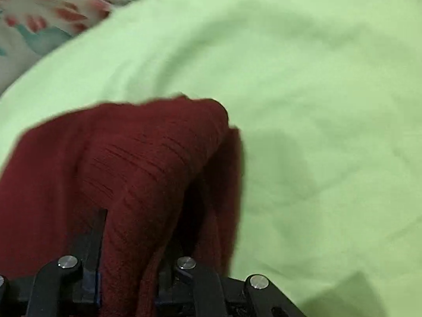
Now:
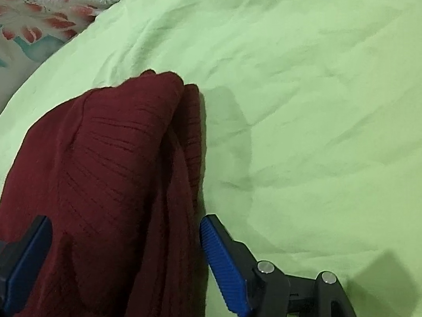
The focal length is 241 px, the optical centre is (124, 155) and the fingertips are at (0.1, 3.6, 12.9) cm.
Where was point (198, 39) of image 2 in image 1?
[243, 66]
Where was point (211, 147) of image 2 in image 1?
[250, 214]
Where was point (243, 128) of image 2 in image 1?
[293, 200]
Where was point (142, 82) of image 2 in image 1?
[172, 108]
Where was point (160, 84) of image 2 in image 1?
[197, 116]
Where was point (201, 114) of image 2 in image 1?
[241, 168]
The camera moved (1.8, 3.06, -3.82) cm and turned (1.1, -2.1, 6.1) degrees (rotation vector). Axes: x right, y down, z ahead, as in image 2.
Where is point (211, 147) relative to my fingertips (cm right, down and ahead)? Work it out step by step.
Same point in image 1: (250, 214)
Lens distortion: too large to triangulate
Depth ~ 14.5 cm
Right of the camera ~ 5.5 cm
Down from the camera ~ -0.5 cm
Offset = (right, down, depth) - fingertips = (5.5, -0.5, 14.5) - (0.1, 3.6, 12.9) = (5.4, -4.1, 1.6) cm
Would the fingertips close on that exact spot? no
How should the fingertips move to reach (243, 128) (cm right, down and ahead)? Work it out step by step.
Same point in image 1: (293, 200)
Lens distortion: too large to triangulate
Depth ~ 13.1 cm
Right of the camera ~ 7.1 cm
Down from the camera ~ -1.6 cm
Offset = (right, down, depth) - fingertips = (7.1, -1.6, 13.1) - (0.1, 3.6, 12.9) = (7.0, -5.2, 0.2) cm
Would the fingertips close on that exact spot? no
